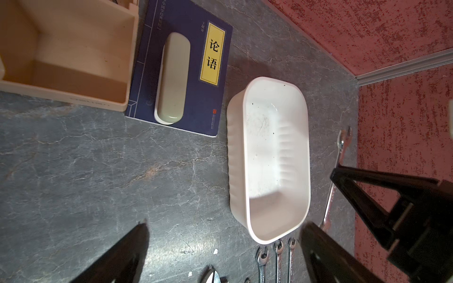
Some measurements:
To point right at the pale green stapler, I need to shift 6.3 cm to the left and 6.4 cm up.
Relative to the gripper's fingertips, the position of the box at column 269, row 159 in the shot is higher.
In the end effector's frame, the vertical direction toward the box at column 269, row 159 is down.
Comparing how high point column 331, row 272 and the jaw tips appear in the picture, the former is lower.
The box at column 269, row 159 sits 27.0 cm from the gripper's fingertips.
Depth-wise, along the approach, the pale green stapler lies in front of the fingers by 13.9 cm.
